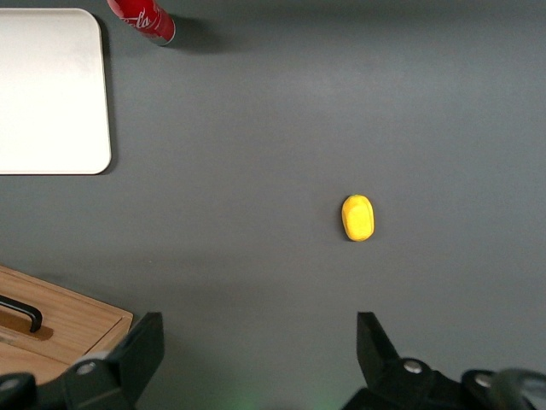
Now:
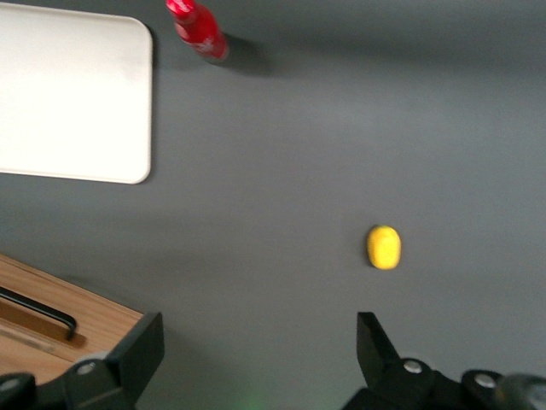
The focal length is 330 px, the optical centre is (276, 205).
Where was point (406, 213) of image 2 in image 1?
[379, 179]
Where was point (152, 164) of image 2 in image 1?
[113, 153]
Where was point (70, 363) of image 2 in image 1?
[31, 353]
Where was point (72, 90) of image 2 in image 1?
[29, 86]
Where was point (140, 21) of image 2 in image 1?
[87, 11]
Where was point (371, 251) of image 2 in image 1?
[345, 223]
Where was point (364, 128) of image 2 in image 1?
[323, 95]
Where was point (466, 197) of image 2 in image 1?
[441, 157]
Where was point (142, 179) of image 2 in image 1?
[105, 169]
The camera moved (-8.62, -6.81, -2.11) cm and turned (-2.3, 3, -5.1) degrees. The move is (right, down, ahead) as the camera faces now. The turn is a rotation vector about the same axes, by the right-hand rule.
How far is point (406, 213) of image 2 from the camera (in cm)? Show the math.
In image 1: (379, 179)
Lens distortion: small
With the camera's turn undone = (379, 179) rotated by (2.3, -3, 5.1) degrees = (363, 175)
Disparity in x = 363 - 406 = -43 px
Pixels from centre = 363 - 276 = 87 px
Depth = (focal length * move right - pixels from centre * move ahead) / disparity = (330 * (-8.62) - 87 * (-2.11)) / (-43) = (-2844.6 - (-183.57)) / (-43) = -2661.03 / (-43) = 61.9 cm
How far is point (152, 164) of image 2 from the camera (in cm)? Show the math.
In image 1: (113, 153)
Lens distortion: small
With the camera's turn undone = (113, 153) rotated by (2.3, -3, 5.1) degrees = (96, 122)
Disparity in x = 96 - 152 = -56 px
Pixels from centre = 96 - 276 = -180 px
Depth = (focal length * move right - pixels from centre * move ahead) / disparity = (330 * (-8.62) - (-180) * (-2.11)) / (-56) = (-2844.6 - 379.8) / (-56) = -3224.4 / (-56) = 57.6 cm
